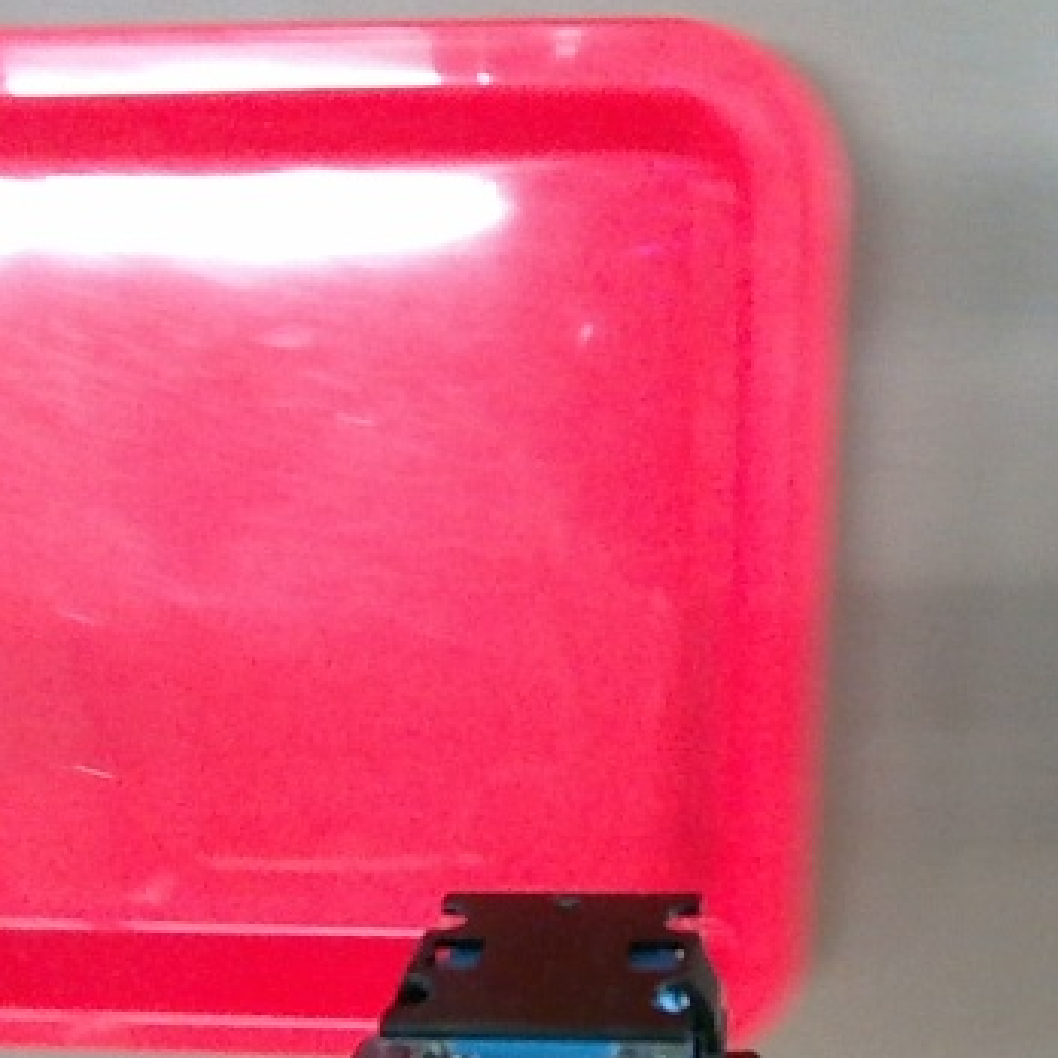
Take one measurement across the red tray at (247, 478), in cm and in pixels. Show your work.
Actual size ≈ 26.3 cm
Opposite edges: (249, 31), (249, 1050)
Size in pixels = 1050 − 31 = 1019 px
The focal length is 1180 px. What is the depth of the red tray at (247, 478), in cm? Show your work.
Distance = focal length × actual size / size in pixels = 1180 × 26.3 / 1019 = 30.5 cm
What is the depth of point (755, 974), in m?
0.33
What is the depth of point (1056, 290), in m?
0.28
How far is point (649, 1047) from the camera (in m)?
0.12
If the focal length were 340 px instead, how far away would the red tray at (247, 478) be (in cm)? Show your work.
Distance = focal length × actual size / size in pixels = 340 × 26.3 / 1019 = 8.8 cm
